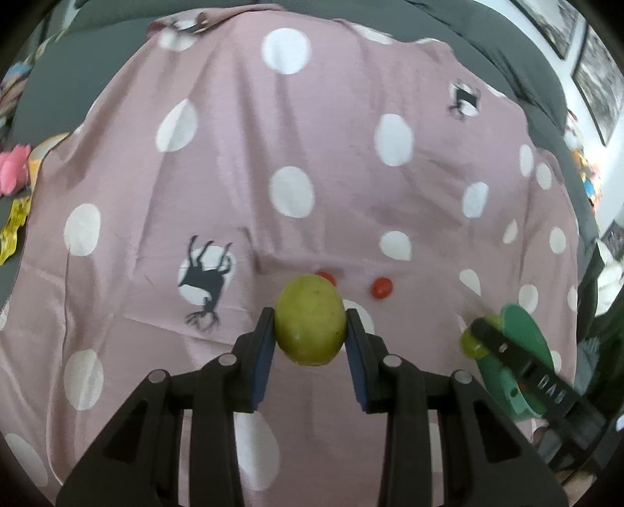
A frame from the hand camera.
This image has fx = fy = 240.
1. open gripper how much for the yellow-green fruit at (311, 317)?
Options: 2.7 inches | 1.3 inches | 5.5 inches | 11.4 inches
1.3 inches
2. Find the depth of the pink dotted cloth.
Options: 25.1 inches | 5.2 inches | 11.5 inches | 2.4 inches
11.5 inches
